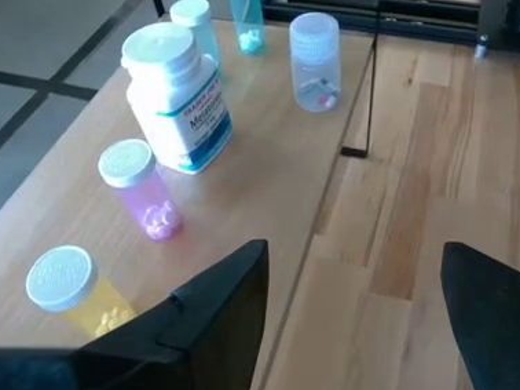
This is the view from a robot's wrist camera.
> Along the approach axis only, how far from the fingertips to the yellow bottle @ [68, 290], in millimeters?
56mm.
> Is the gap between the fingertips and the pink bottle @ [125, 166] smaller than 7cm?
No.
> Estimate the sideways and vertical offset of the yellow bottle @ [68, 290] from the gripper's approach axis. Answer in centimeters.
Left by 11.3cm / down by 4.5cm.
